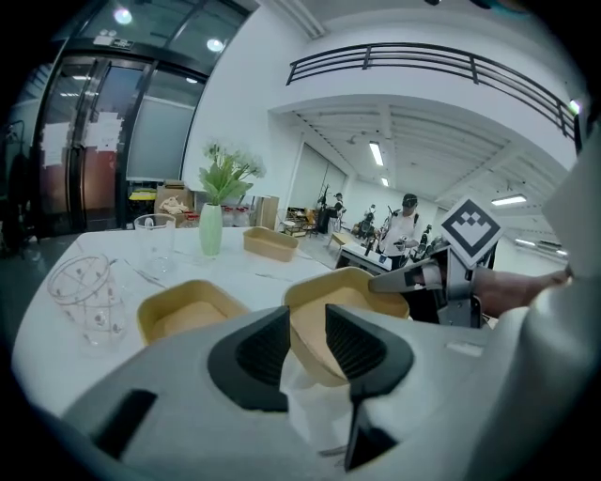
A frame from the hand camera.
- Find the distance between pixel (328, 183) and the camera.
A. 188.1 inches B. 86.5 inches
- A. 188.1 inches
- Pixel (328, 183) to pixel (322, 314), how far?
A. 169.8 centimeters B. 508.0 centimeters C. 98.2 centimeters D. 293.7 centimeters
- B. 508.0 centimeters
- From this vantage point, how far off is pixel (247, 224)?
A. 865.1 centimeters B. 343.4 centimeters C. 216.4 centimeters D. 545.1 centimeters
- C. 216.4 centimeters
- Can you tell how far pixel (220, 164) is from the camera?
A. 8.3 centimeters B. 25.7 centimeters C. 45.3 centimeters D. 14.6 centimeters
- B. 25.7 centimeters
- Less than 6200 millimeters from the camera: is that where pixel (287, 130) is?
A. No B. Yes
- B. Yes
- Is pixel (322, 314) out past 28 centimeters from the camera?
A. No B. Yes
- A. No
